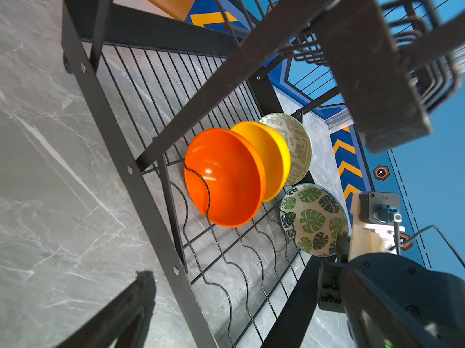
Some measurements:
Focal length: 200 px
Operator: If I pad the canvas so the leaf bowl @ <314, 215> ends up centred, which side needs the extra padding, left or right?
Robot: Right.
Operator: Suppose a fan blew on the leaf bowl @ <314, 215> from the side that faces the centre of the picture. Which way would it get pushed, right or left?
Robot: Right.
